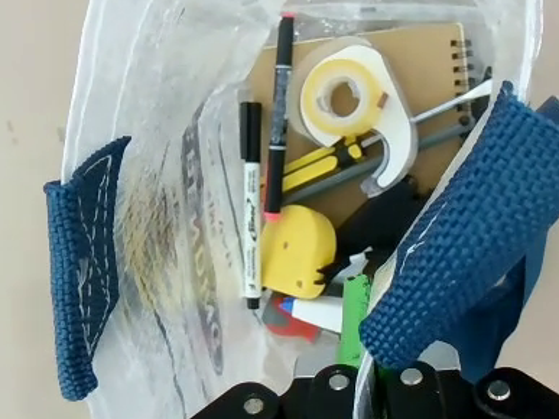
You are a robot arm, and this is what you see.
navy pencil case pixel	navy pencil case not visible
pixel of the navy strap handle	(481,233)
the surface at (493,255)/the surface at (285,16) farther from lens	the surface at (285,16)
